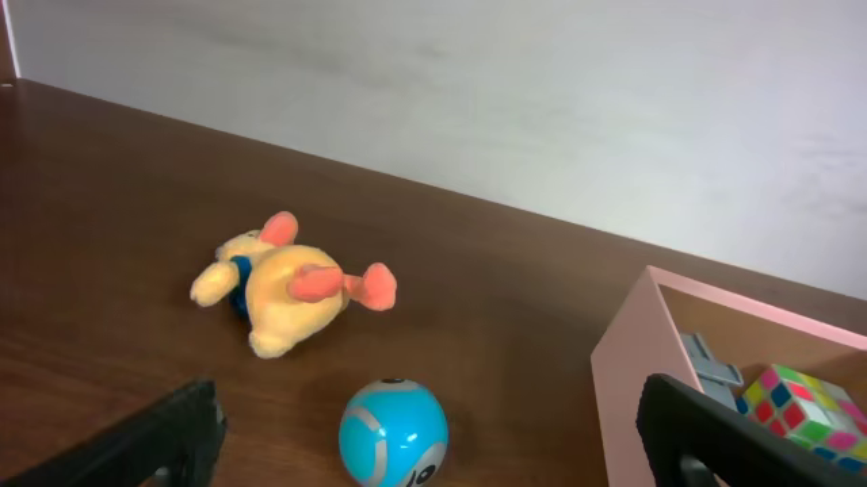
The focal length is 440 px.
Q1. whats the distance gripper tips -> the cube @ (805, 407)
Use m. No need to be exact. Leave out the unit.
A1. 0.35

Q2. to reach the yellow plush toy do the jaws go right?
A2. no

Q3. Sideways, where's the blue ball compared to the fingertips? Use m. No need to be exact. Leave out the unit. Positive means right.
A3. -0.02

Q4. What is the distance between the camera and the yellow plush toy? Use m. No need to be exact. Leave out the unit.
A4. 0.28

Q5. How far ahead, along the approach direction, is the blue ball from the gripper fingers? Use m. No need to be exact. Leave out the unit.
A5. 0.08

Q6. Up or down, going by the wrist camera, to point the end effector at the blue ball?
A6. down

